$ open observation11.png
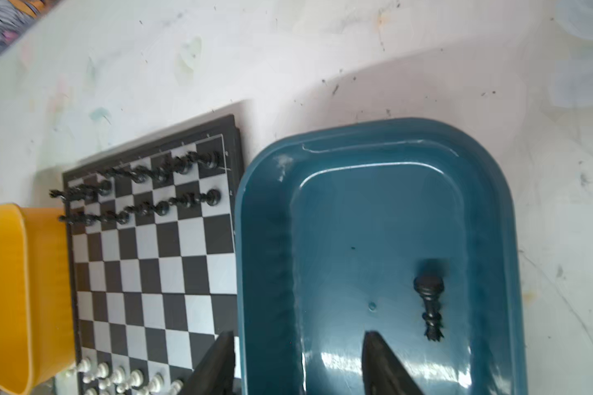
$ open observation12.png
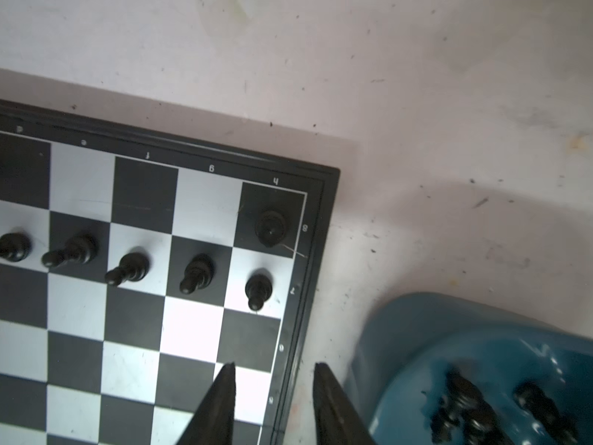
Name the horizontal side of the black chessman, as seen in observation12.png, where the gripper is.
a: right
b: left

a

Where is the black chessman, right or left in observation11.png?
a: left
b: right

b

